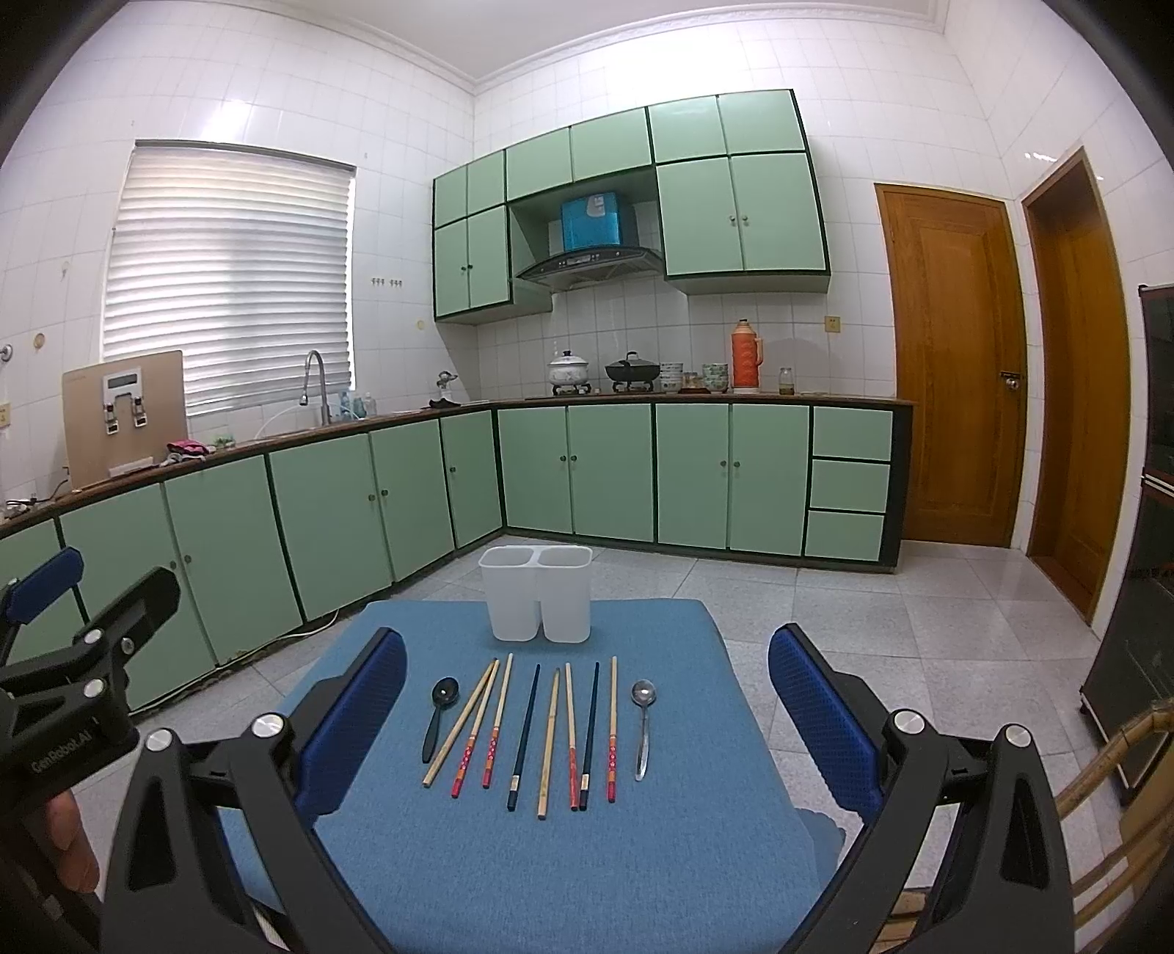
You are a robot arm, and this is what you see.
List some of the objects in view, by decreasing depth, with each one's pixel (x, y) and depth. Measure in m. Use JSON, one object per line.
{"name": "white cooking pot", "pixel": [566, 368], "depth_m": 2.456}
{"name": "black cooking pot", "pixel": [632, 369], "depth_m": 2.273}
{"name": "orange thermos", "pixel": [747, 352], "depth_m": 1.879}
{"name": "black spoon", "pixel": [445, 693], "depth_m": 0.487}
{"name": "metal spoon", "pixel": [643, 692], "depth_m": 0.484}

